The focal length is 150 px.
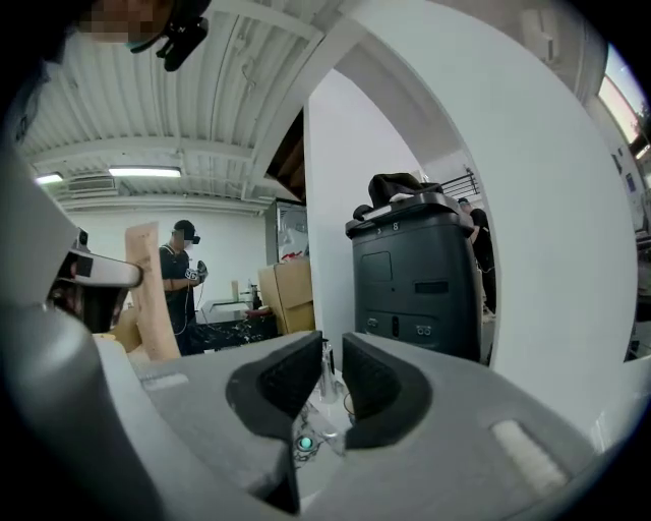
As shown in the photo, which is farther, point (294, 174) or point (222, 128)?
point (294, 174)

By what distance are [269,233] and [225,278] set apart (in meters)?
1.82

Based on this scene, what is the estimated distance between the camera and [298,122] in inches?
62.59

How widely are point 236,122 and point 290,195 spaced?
5.760ft

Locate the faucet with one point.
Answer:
(326, 369)

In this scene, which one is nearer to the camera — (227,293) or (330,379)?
(330,379)

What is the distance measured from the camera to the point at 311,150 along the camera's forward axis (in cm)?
99.7

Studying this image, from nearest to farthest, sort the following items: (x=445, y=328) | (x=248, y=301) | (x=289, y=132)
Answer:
1. (x=445, y=328)
2. (x=248, y=301)
3. (x=289, y=132)

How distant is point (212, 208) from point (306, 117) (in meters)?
2.94

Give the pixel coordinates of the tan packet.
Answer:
(149, 296)

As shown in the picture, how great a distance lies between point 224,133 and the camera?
1519 millimetres

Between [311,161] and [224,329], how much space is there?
3.944 ft

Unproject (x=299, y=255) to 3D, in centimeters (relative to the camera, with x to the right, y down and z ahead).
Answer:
(-28.2, 0.7, 145.6)

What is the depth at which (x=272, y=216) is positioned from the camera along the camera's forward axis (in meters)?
1.88

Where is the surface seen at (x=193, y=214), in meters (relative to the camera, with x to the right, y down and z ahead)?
(-2.919, -0.884, 2.639)

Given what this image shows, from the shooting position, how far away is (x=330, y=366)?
12.94 inches

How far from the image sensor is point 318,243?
0.92 m

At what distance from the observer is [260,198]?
2.96 metres

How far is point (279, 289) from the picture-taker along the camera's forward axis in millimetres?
855
